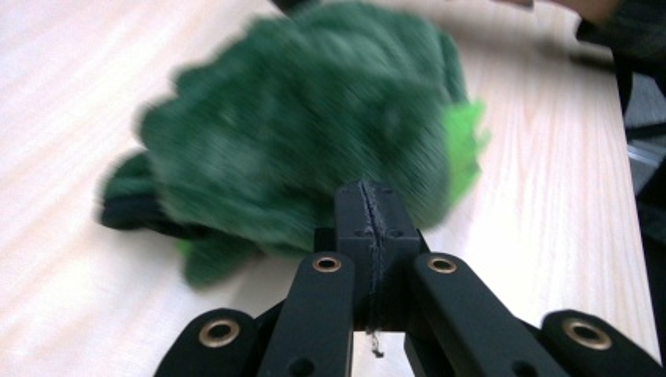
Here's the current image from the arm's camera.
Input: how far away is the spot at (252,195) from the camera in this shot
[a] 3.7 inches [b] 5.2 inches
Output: [b] 5.2 inches
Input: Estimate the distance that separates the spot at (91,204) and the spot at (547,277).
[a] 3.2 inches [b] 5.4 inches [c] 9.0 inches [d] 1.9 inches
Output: [c] 9.0 inches
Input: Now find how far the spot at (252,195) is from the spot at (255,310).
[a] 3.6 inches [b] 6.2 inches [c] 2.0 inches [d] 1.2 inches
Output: [c] 2.0 inches
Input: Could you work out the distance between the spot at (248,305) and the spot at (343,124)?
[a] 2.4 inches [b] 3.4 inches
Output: [b] 3.4 inches
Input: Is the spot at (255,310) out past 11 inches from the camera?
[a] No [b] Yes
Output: [a] No
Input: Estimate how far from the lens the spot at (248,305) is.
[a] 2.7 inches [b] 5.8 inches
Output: [b] 5.8 inches
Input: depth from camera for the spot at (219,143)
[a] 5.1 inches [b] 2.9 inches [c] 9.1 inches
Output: [a] 5.1 inches
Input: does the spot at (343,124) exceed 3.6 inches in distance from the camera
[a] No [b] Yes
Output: [b] Yes
